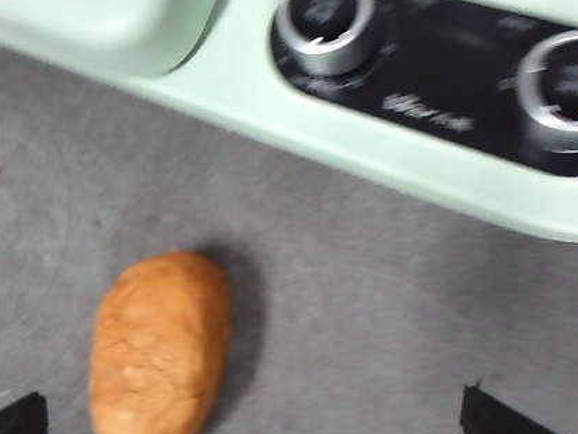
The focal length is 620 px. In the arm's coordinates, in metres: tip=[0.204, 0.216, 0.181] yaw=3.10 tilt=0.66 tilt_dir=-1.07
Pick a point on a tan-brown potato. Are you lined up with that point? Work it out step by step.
Tan-brown potato: at (160, 359)
Where the gripper would land if it went straight down: (386, 397)
Gap right in the picture: about -0.081 m
Gap up in the picture: about 0.014 m
Picture right, in the arm's axes = (cos(yaw), sin(yaw)) = (cos(3.10), sin(3.10)) = (-0.999, 0.042)
Picture up, in the arm's axes = (-sin(yaw), cos(yaw)) = (-0.042, -0.999)
Move = gap right * picture right + gap up * picture up = -0.081 * (-0.999, 0.042) + 0.014 * (-0.042, -0.999) = (0.080, -0.017) m
Target = tip + move = (0.204, 0.216) + (0.080, -0.017) = (0.284, 0.199) m
Length of the move = sqrt(0.080^2 + (-0.017)^2) = 0.082 m
Lined up (within 0.02 m)? 0.082 >= 0.02, so no
